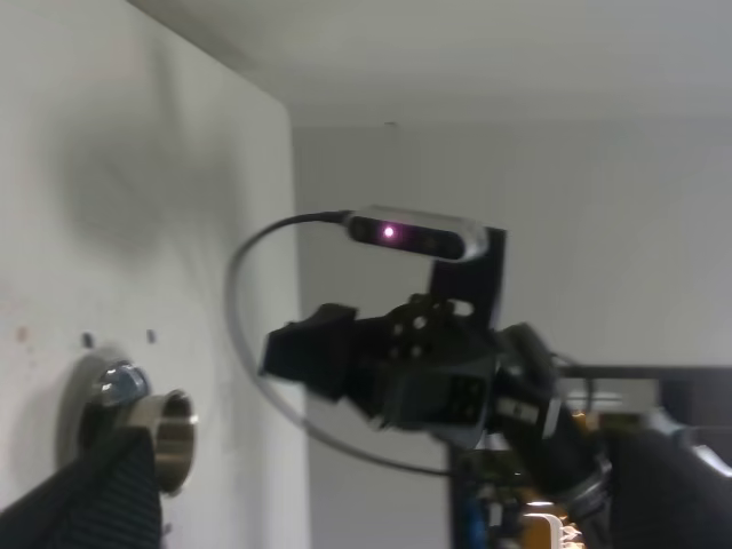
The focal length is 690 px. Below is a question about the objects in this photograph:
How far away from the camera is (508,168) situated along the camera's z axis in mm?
986

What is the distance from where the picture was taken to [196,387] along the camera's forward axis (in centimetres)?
55.3

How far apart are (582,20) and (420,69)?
0.589 ft

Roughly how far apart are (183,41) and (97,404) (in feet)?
1.047

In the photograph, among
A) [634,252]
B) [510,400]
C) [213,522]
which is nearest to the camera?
[510,400]

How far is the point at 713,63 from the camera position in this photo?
2.424ft

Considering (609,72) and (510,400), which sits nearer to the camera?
(510,400)

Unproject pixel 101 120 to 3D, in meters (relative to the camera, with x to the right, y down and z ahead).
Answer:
(-0.166, -0.094, 0.442)

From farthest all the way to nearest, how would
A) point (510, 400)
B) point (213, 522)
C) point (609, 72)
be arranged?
point (609, 72)
point (213, 522)
point (510, 400)

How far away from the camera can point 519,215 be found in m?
0.992

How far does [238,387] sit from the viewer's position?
653 mm

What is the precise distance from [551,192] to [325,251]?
1.083ft

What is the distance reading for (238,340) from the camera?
65.7 centimetres

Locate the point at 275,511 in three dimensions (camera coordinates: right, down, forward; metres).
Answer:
(-0.096, 0.260, 0.753)

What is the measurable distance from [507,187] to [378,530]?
0.525 meters

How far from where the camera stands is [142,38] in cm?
50.4

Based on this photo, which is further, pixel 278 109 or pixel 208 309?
pixel 278 109

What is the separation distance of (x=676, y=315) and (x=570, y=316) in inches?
5.82

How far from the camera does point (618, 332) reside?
3.292 feet

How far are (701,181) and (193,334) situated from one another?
2.475 feet

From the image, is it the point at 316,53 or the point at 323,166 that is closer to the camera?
the point at 316,53

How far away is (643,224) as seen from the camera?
3.229 feet

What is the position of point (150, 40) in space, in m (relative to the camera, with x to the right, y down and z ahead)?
(-0.157, -0.169, 0.516)
